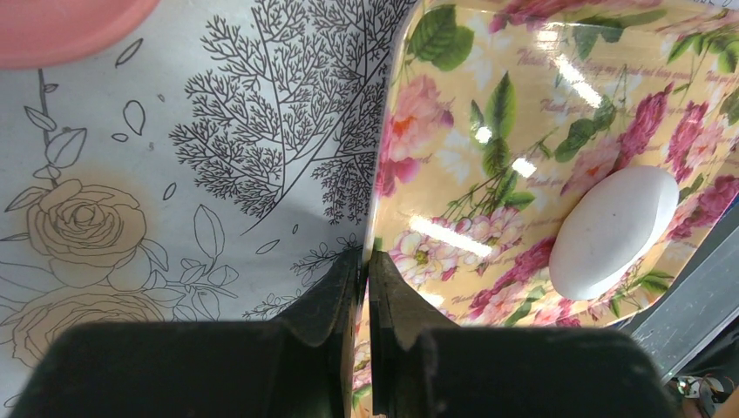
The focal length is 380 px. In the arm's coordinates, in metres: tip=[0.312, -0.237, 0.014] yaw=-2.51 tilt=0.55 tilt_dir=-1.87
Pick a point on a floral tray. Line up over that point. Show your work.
Floral tray: pixel (550, 93)
Where the gripper would land: (363, 257)
Error right in the image ≈ 0.079 m
Error up in the image ≈ 0.057 m
Image right, in the arm's axes = (cos(yaw), sin(yaw)) = (cos(-2.51), sin(-2.51)) = (-0.807, -0.590)
Image up, in the arm's axes = (-sin(yaw), cos(yaw)) = (0.590, -0.807)
Move = error right × image right + error up × image up = 0.079 × (-0.807, -0.590) + 0.057 × (0.590, -0.807) = (-0.030, -0.093) m
Target = tip + move = (0.312, -0.237) + (-0.030, -0.093) = (0.282, -0.330) m
Length of the move = √((-0.030)² + (-0.093)²) = 0.098 m
Already lined up (within 0.02 m)? 0.098 ≥ 0.02, so no
